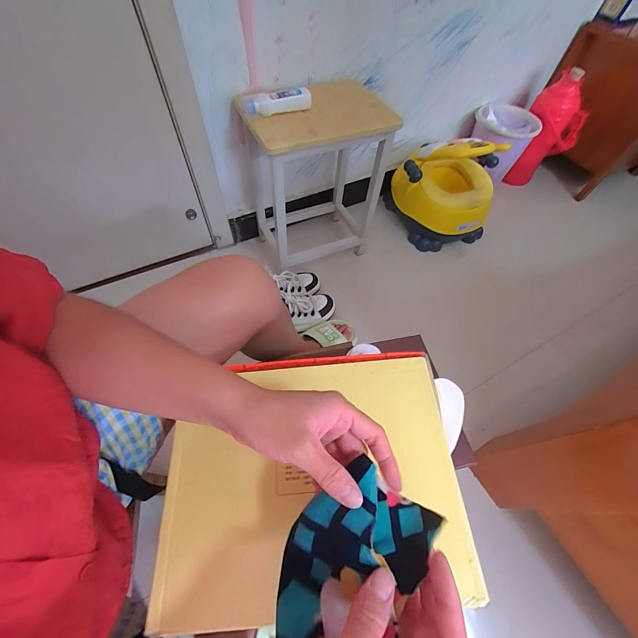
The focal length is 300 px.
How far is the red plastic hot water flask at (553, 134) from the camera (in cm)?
114.5
